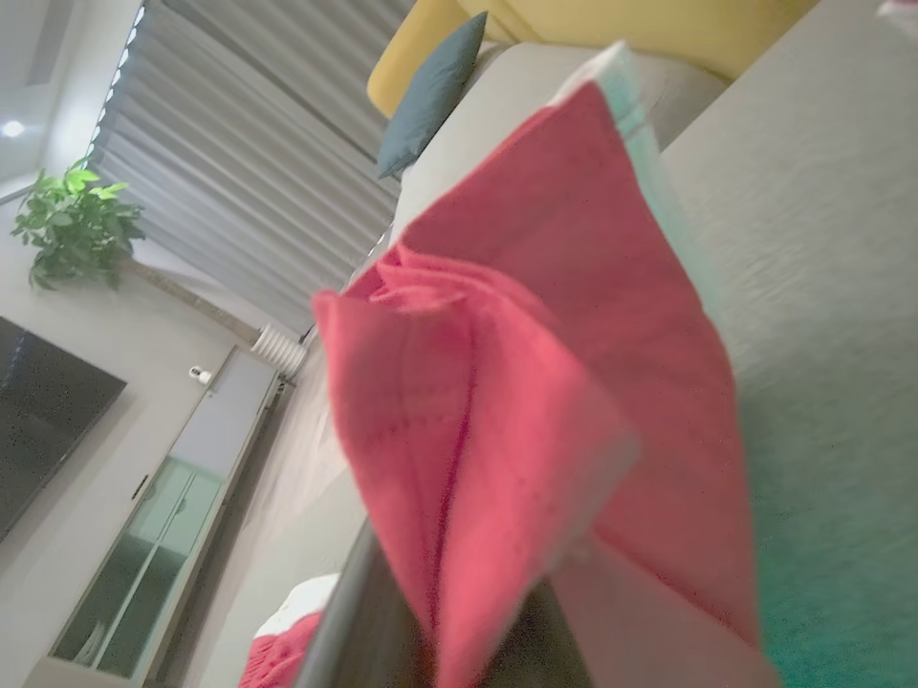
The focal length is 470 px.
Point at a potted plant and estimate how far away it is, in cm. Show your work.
Location: (73, 221)
Opposite edges: (45, 287), (101, 186)
Size in the image = √((101 - 45)² + (287 - 186)²) = 115 px
Actual size ≈ 73.6 cm
Depth = focal length · actual size / size in the image = 470 · 73.6 / 115 = 300.8 cm
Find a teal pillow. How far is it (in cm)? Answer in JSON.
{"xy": [434, 89], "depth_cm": 144.4}
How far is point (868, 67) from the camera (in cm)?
18.1
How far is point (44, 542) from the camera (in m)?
1.99
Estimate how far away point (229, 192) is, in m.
3.59
